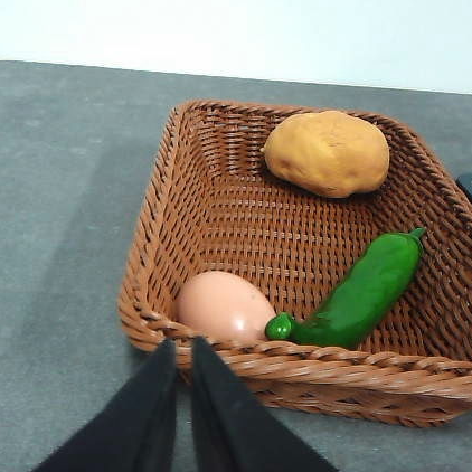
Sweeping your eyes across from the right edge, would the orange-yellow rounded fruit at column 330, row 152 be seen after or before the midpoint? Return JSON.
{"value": "before"}

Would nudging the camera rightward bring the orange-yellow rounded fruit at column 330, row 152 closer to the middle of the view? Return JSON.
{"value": "yes"}

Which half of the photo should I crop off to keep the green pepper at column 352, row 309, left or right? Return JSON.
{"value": "left"}

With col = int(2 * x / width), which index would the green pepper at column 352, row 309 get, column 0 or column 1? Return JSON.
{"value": "column 1"}

